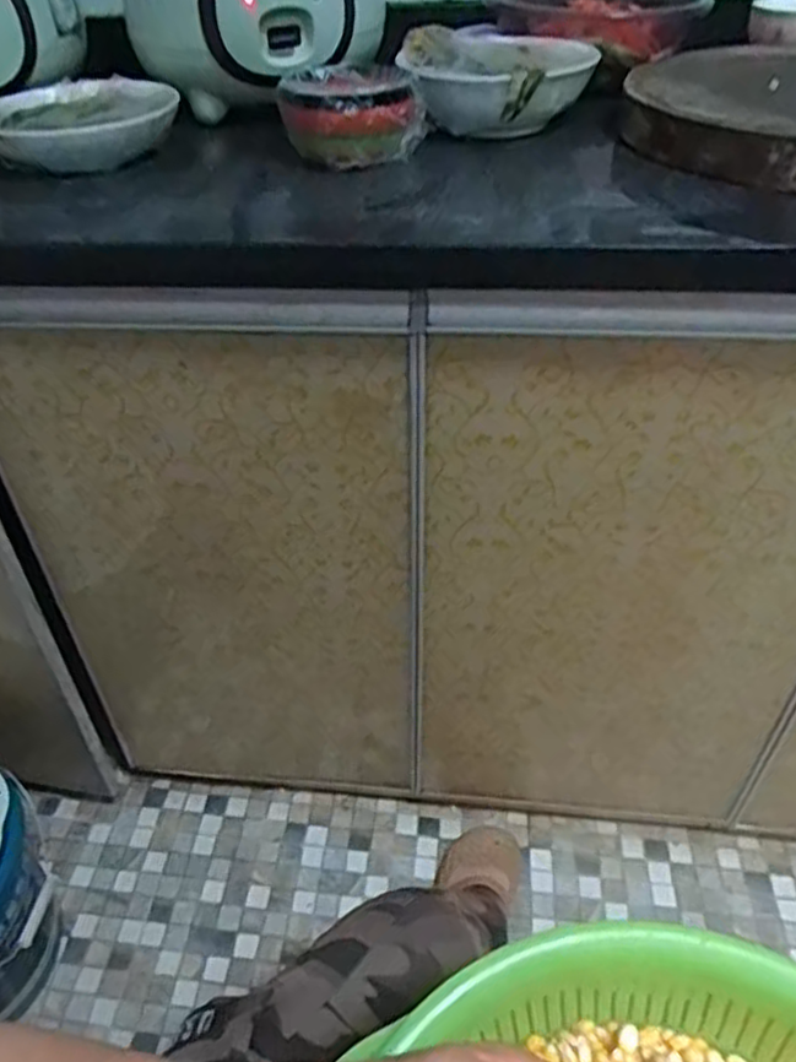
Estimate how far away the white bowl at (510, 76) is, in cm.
70.5
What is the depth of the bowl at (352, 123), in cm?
66.8
